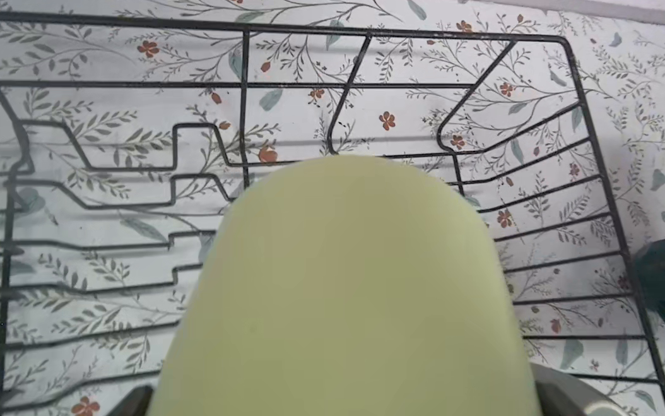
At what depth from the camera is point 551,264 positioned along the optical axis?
40.5 cm

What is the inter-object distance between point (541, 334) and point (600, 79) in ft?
0.962

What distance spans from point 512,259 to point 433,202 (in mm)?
338

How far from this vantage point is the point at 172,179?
1.088 feet

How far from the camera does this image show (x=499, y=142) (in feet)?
1.377

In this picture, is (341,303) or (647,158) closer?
(341,303)

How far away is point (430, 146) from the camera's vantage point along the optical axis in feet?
1.304

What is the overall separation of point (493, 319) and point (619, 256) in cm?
43.5

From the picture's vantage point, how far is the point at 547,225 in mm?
413

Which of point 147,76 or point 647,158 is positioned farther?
point 647,158

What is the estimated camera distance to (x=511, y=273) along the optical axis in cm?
39.3

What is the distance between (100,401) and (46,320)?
0.061 meters

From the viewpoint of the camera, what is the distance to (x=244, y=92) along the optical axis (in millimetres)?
360

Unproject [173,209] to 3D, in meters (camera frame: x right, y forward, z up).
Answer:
(-0.120, 0.328, 0.000)

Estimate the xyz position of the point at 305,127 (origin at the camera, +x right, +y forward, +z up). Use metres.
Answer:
(-0.024, 0.368, 0.066)

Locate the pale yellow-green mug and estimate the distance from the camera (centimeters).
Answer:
(342, 317), 7.5 centimeters

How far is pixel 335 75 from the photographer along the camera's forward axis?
0.386 m

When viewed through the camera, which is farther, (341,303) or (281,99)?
(281,99)
